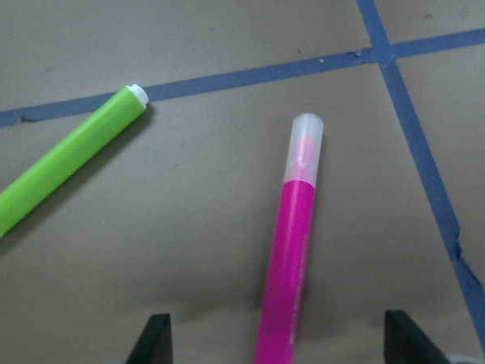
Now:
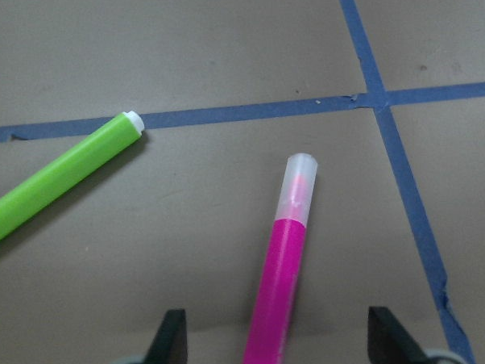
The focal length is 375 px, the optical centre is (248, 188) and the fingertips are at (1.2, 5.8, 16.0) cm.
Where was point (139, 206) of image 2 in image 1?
[150, 178]
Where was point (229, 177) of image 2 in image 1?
[235, 143]
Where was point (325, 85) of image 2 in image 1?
[328, 42]
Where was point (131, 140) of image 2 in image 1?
[136, 113]
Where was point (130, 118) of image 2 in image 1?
[134, 91]
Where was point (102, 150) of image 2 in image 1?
[109, 126]
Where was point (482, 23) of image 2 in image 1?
out of view
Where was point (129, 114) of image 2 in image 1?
[132, 87]
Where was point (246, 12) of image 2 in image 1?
out of view
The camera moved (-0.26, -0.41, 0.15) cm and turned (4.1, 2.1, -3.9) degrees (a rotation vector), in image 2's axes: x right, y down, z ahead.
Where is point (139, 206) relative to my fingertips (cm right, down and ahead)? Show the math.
Same point in image 1: (150, 178)
Lens distortion: small
With the camera's turn undone = (150, 178) rotated by (-4.1, -2.1, 3.9) degrees = (135, 198)
Disparity in y = 198 - 206 = -8 px, too small to triangulate
Depth: about 18.7 cm
Right of the camera = (x - centre x) * depth / focal length = (139 - 248) * 18.7 / 375 = -5.4 cm
Down from the camera = (y - centre y) * depth / focal length = (206 - 188) * 18.7 / 375 = 0.9 cm
From the fingertips = (right, down, depth) - fingertips = (-5.4, 0.9, 18.7) - (1.2, 5.8, 16.0) = (-6.6, -4.9, 2.7) cm
Between the fingers? no
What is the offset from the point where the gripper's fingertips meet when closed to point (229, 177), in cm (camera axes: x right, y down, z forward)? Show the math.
Same point in image 1: (235, 143)
Lens distortion: small
With the camera's turn undone = (235, 143) rotated by (-4.1, -2.1, 3.9) degrees = (224, 169)
Disparity in y = 169 - 177 = -8 px, too small to triangulate
Depth: about 19.4 cm
Right of the camera = (x - centre x) * depth / focal length = (229 - 248) * 19.4 / 375 = -1.0 cm
Down from the camera = (y - centre y) * depth / focal length = (177 - 188) * 19.4 / 375 = -0.6 cm
From the fingertips = (right, down, depth) - fingertips = (-1.0, -0.6, 19.4) - (1.2, 5.8, 16.0) = (-2.2, -6.4, 3.4) cm
Between the fingers? no
